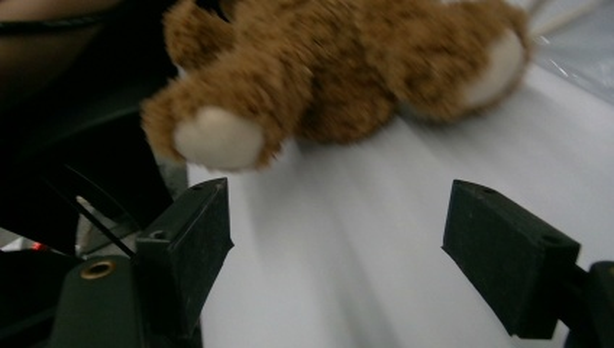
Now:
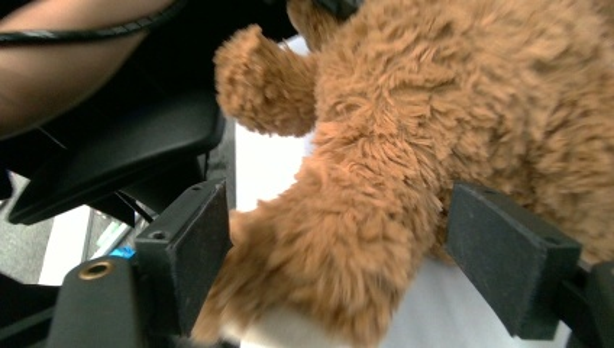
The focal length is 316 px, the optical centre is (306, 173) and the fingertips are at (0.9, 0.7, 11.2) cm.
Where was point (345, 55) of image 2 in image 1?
[251, 3]
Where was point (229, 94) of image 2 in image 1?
[175, 43]
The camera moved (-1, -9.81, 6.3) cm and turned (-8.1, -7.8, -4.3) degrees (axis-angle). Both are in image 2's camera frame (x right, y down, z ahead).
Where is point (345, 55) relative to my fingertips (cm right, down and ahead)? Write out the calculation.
Match in image 1: (251, 3)
Lens distortion: small
Without the rotation = (251, 3) rotated by (8.1, 7.8, 4.3) degrees = (307, -60)
Parallax in y = -60 - 55 = -115 px
Pixels from centre = -60 - 173 = -233 px
Depth = (focal length * move down - pixels from centre * move ahead) / parallax = (316 * (-9.81) - (-233) * 6.3) / (-115) = (-3099.96 - (-1467.9)) / (-115) = -1632.06 / (-115) = 14.2 cm
Right of the camera = (x - centre x) * depth / focal length = (345 - 306) * 14.2 / 316 = 1.8 cm
Down from the camera = (y - centre y) * depth / focal length = (55 - 173) * 14.2 / 316 = -5.3 cm
Offset = (right, down, depth) - fingertips = (1.8, -5.3, 14.2) - (0.9, 0.7, 11.2) = (0.9, -6.0, 3.0) cm
Between the fingers? no
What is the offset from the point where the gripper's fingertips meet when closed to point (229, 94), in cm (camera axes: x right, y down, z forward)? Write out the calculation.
Match in image 1: (175, 43)
Lens distortion: small
Without the rotation = (175, 43) rotated by (8.1, 7.8, 4.3) degrees = (227, -14)
Parallax in y = -14 - 94 = -108 px
Pixels from centre = -14 - 173 = -187 px
Depth = (focal length * move down - pixels from centre * move ahead) / parallax = (316 * (-9.81) - (-187) * 6.3) / (-108) = (-3099.96 - (-1178.1)) / (-108) = -1921.86 / (-108) = 17.8 cm
Right of the camera = (x - centre x) * depth / focal length = (229 - 306) * 17.8 / 316 = -4.3 cm
Down from the camera = (y - centre y) * depth / focal length = (94 - 173) * 17.8 / 316 = -4.5 cm
Offset = (right, down, depth) - fingertips = (-4.3, -4.5, 17.8) - (0.9, 0.7, 11.2) = (-5.2, -5.2, 6.6) cm
Between the fingers? no
